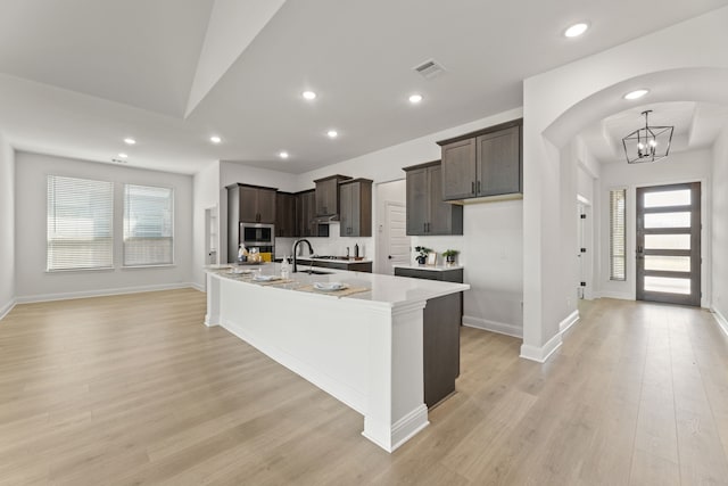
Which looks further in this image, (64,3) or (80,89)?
(80,89)

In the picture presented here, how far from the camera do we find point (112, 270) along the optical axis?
682 cm

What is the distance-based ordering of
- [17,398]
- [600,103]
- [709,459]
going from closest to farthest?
[709,459], [17,398], [600,103]

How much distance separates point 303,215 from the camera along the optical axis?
692 centimetres

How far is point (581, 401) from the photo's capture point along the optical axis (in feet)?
7.55

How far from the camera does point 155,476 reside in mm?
1575

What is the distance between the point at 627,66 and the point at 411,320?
276 centimetres

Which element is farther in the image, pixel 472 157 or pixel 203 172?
pixel 203 172

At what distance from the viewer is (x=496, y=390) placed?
8.05ft

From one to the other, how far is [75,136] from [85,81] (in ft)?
7.44

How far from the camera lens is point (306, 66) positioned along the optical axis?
2.85 metres

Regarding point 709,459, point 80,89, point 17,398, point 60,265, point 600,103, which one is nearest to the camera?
point 709,459

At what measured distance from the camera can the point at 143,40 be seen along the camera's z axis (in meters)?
3.16

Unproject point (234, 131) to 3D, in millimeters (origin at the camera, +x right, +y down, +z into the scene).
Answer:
(-1990, -1719, 4621)

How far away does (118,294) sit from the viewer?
22.3ft

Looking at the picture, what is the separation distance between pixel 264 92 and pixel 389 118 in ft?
5.43

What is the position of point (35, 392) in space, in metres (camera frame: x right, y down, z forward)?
(-2.69, 1.22, 2.46)

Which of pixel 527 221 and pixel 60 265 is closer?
pixel 527 221

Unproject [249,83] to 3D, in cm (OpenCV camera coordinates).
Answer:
(-121, -168, 316)

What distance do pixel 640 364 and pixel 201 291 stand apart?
7.79m

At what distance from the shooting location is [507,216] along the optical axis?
13.0 feet

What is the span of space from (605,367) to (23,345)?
6396 mm

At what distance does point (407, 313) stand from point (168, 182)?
26.2ft
